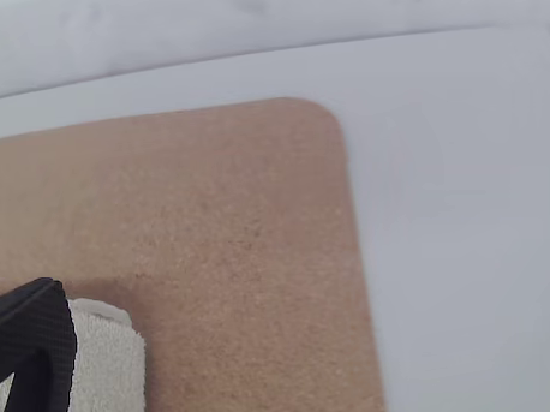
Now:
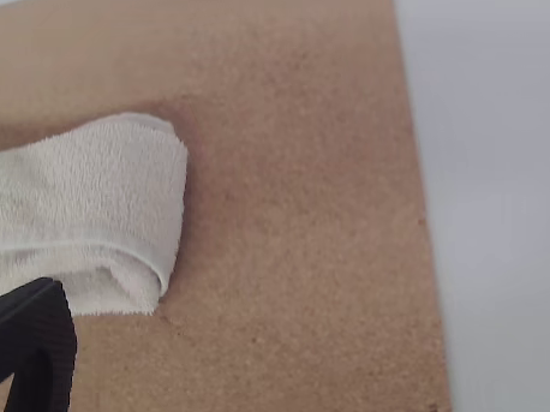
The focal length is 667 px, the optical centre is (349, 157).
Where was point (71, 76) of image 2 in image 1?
[24, 241]
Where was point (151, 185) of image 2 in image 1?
[112, 383]
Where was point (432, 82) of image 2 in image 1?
[390, 261]
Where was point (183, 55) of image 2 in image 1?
[134, 228]
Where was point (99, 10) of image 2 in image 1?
[47, 166]
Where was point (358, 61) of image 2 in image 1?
[312, 240]
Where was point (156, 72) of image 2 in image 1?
[108, 246]
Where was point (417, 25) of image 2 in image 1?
[373, 195]
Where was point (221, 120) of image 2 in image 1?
[176, 305]
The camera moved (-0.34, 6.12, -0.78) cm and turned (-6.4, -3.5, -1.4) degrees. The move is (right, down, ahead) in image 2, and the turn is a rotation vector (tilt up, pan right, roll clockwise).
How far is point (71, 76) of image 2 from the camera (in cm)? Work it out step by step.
Match in image 1: (24, 241)
Lens distortion: too large to triangulate
Depth by eye: about 40.3 cm
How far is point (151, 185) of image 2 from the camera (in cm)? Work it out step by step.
Match in image 1: (112, 383)
Lens distortion: too large to triangulate
Depth by eye: about 31.2 cm
